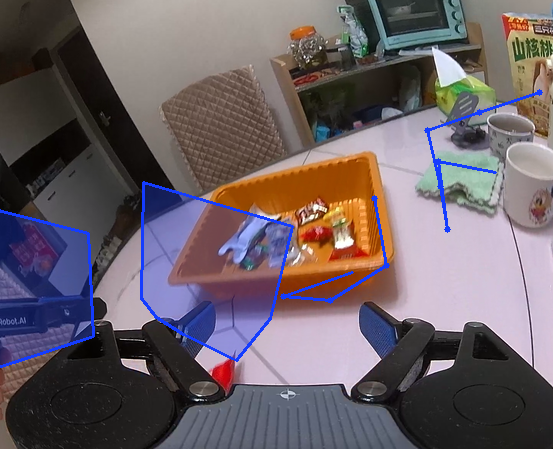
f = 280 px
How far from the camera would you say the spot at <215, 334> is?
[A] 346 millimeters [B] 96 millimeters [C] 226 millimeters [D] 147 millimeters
[A]
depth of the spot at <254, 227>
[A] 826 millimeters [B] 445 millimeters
[B]
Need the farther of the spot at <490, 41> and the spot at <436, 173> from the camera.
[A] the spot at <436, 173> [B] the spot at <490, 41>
[B]
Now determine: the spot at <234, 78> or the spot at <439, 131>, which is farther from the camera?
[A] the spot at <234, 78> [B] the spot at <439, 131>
[A]
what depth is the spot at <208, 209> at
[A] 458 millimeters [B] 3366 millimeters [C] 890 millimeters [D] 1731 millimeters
[A]
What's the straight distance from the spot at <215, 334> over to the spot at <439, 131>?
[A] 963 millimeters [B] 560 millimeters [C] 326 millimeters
[B]
